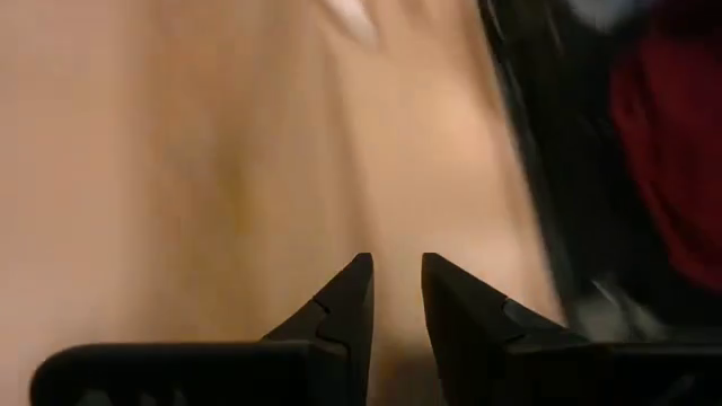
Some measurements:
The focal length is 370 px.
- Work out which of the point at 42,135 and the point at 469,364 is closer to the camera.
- the point at 469,364
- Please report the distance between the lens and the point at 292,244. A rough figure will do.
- approx. 17 cm
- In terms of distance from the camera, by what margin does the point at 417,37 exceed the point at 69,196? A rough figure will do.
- approx. 11 cm
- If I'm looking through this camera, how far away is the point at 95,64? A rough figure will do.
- approx. 15 cm
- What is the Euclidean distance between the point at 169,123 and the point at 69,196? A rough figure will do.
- approx. 5 cm
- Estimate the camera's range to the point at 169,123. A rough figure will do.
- approx. 16 cm
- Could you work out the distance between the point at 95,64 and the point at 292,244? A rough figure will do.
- approx. 11 cm
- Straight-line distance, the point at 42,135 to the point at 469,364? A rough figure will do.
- approx. 16 cm
